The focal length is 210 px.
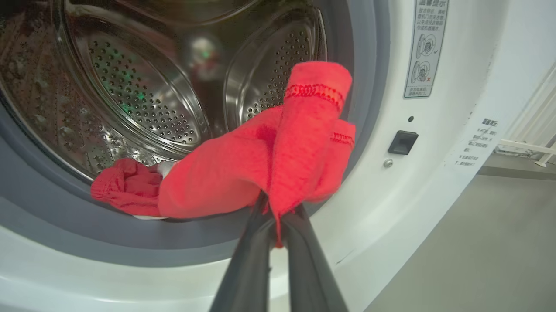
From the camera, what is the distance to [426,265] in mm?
626

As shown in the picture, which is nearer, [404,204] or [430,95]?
[430,95]

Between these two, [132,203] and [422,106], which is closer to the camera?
[422,106]

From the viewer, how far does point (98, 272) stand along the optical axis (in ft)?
0.66

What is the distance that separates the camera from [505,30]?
125 mm

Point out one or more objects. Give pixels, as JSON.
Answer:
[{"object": "clothes", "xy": [300, 143]}]

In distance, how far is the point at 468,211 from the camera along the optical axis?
859 millimetres

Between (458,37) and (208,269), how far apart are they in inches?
11.77

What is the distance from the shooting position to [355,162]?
186mm

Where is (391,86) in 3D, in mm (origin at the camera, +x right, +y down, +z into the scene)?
(82, -50, 152)

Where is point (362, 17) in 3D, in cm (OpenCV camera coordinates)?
(4.9, -8.1, 12.1)

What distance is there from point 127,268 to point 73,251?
4.9 cm

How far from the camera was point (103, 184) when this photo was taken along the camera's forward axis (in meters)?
0.21

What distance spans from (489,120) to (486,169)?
134.8 cm

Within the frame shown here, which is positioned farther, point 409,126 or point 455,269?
point 455,269

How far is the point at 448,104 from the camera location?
16.3 centimetres

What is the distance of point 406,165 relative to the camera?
0.20 m

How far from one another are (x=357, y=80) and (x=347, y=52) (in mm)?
21
